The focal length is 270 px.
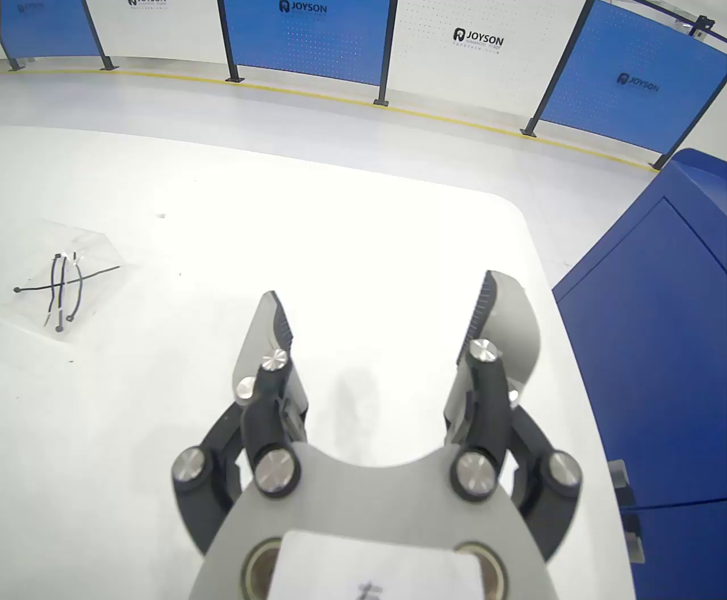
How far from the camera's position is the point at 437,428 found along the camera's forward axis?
0.681ft

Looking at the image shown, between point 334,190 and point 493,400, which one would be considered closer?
point 493,400

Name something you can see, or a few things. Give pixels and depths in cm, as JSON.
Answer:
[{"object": "blue cabinet", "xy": [653, 340], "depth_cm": 26.0}]

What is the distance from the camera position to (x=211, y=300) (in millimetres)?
249

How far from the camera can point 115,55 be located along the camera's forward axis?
2.306m

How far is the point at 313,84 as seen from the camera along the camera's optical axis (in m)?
2.433

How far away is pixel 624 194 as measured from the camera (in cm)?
206.9

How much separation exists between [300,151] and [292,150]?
5.1cm

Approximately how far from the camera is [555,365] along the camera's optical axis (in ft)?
0.832

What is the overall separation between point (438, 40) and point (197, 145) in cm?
257.3

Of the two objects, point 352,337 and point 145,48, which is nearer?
point 352,337

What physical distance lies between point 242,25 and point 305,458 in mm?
3259

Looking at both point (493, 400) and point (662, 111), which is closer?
point (493, 400)

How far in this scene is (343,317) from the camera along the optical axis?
0.258 meters

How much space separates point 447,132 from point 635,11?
159.7 cm

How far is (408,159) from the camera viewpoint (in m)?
1.935

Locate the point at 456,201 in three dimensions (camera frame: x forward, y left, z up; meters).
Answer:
(0.404, -0.116, 0.128)

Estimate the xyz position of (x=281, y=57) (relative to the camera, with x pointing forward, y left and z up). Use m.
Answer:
(2.275, 0.861, 2.043)
